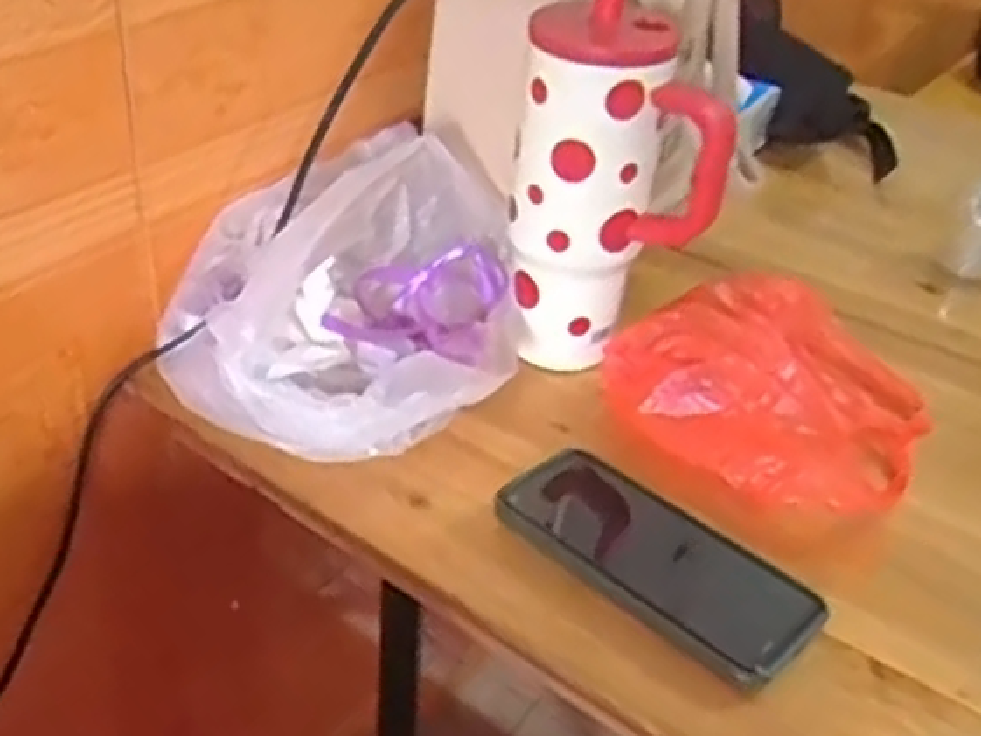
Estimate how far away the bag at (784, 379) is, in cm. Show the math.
Edges: (620, 331), (908, 484)
Physical span: about 19.6 cm
Span in pixels = sqrt((908 - 620)^2 + (484 - 331)^2) = 326 px
Focal length: about 1090 px
Distance = focal length * physical span / span in pixels = 1090 * 19.6 / 326 = 65.5 cm
